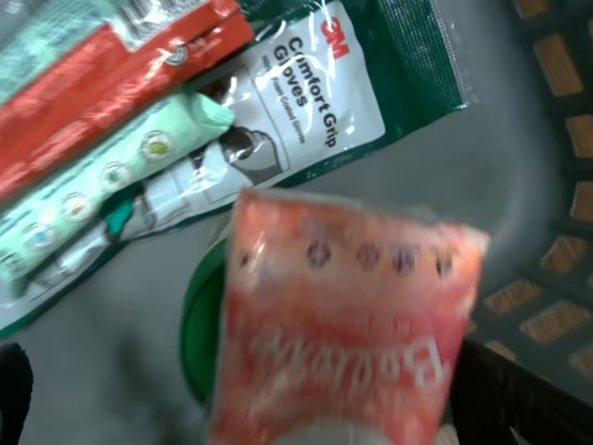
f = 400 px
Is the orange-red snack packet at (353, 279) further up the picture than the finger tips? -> yes
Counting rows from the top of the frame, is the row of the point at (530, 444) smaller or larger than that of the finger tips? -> larger
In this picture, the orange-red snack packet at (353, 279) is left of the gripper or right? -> right
